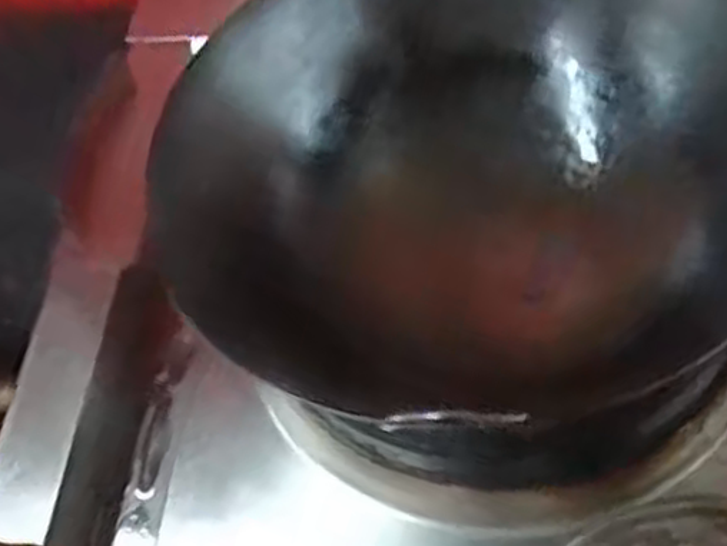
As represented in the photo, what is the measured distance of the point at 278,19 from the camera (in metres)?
0.82

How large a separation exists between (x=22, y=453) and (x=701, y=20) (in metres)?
0.63

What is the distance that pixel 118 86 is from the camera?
1029 mm

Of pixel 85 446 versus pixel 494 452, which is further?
pixel 85 446

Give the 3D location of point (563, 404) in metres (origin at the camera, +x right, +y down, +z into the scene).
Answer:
(0.154, 0.101, 0.725)

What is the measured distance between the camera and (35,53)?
1.68 meters

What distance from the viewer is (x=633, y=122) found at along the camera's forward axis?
0.79 metres

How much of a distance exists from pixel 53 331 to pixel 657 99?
54.2 centimetres

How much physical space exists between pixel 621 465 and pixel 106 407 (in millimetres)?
430

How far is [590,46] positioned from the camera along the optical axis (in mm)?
798

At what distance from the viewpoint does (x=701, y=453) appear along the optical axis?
73.9cm

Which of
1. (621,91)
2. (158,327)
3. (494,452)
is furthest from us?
(158,327)

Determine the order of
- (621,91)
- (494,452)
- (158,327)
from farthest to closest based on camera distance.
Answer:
(158,327) > (621,91) > (494,452)

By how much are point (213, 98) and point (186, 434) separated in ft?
0.91

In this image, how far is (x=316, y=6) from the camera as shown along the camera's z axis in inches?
32.40

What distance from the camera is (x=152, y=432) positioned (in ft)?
2.89

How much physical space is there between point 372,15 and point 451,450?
1.193ft

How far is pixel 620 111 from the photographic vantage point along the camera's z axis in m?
0.80

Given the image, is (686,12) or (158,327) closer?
(686,12)

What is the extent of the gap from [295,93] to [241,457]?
0.30 meters

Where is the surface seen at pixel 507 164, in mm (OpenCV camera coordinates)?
(124, -92, 834)

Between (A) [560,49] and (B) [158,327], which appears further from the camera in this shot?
(B) [158,327]

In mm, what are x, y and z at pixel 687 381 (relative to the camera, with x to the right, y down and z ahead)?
(245, 81, 701)
